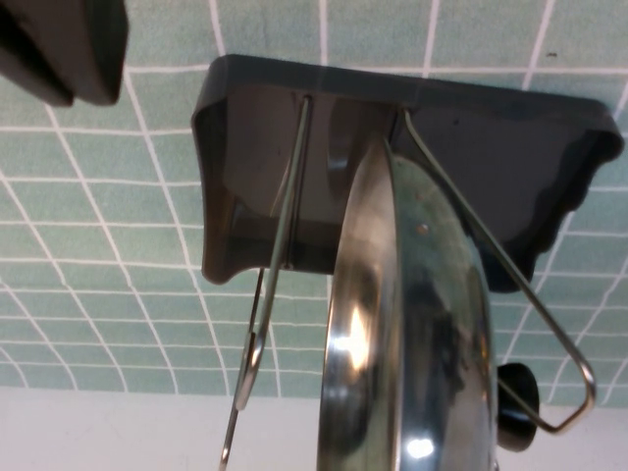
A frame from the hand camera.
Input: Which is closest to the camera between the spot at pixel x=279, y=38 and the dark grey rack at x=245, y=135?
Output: The spot at pixel x=279, y=38
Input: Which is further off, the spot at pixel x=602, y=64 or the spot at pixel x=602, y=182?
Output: The spot at pixel x=602, y=182
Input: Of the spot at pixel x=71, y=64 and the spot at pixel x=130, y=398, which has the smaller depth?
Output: The spot at pixel x=71, y=64
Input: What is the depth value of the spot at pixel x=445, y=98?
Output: Approx. 32.5 centimeters
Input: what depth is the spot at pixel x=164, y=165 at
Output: Approx. 40.7 centimeters
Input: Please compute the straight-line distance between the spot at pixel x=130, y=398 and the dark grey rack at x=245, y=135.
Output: Approx. 44.0 centimeters
